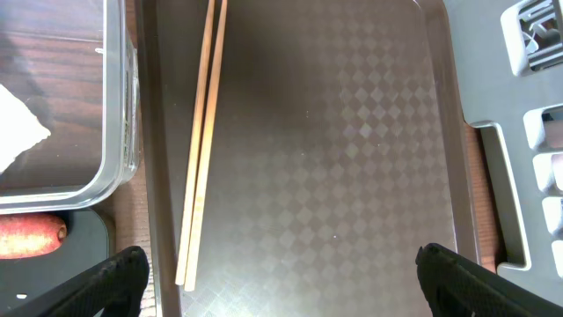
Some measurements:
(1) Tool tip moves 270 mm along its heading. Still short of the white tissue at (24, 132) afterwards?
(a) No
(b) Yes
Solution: a
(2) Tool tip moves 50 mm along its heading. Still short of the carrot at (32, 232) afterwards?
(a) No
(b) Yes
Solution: b
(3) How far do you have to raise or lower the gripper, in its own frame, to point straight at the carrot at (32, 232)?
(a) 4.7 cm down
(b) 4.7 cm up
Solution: a
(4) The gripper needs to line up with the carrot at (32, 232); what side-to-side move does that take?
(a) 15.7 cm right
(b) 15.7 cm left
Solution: b
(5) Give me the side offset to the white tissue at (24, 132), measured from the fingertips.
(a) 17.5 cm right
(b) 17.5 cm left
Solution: b
